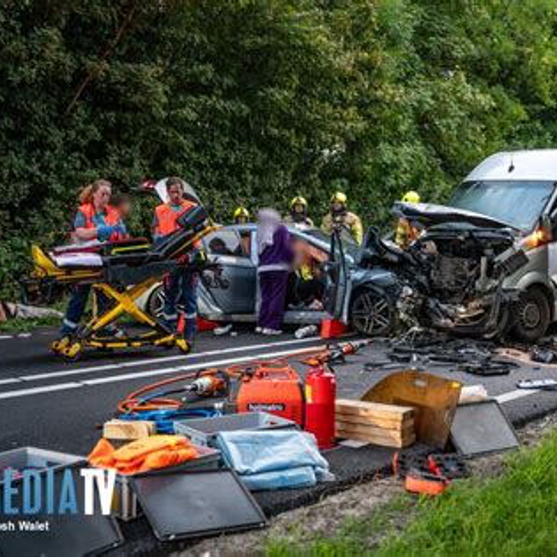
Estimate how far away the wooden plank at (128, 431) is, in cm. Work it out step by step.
Edges: (101, 429), (156, 432)
Real span ≈ 31.6 cm
Apparent span = √((156 − 101)² + (432 − 429)²) = 55 px
Focal length ≈ 900 px
Depth = focal length × real span / apparent span = 900 × 31.6 / 55 = 517.1 cm
